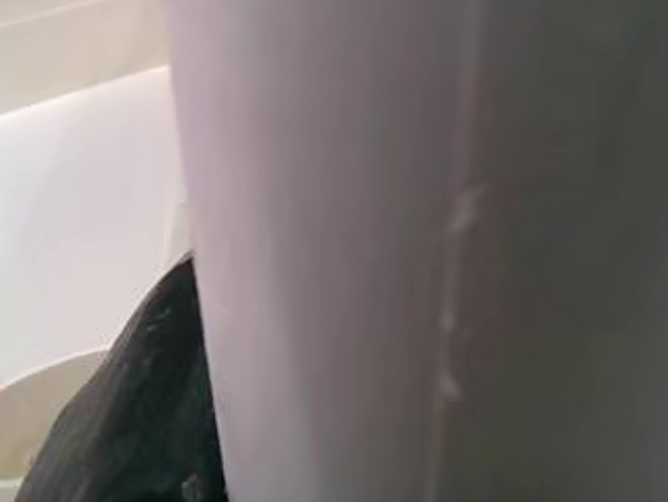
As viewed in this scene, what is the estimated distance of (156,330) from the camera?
68mm

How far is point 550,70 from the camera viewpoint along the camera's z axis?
50 millimetres

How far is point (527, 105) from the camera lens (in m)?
0.051

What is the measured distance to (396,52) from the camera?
51 millimetres

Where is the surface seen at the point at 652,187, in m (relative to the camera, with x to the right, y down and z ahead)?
(0.021, -0.004, 0.054)

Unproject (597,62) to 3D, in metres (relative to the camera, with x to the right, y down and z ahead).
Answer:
(0.016, -0.012, 0.049)

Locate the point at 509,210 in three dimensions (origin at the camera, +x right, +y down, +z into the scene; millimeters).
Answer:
(12, -3, 55)

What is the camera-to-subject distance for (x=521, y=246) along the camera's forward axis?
57mm

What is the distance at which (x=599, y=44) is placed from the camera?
0.049 m

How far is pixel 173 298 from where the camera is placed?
0.232 ft

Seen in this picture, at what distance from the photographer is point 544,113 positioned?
0.052 m

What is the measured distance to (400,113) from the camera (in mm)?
53
